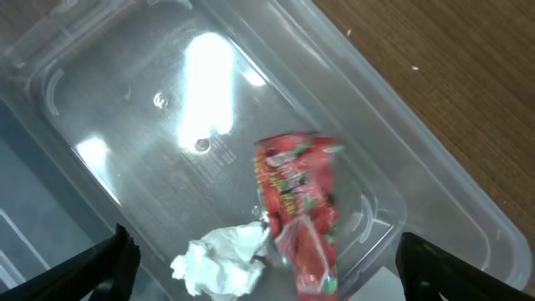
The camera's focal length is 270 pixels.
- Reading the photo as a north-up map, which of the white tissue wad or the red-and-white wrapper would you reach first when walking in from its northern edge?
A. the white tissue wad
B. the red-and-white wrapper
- B
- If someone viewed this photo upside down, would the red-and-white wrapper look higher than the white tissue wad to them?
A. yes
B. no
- B
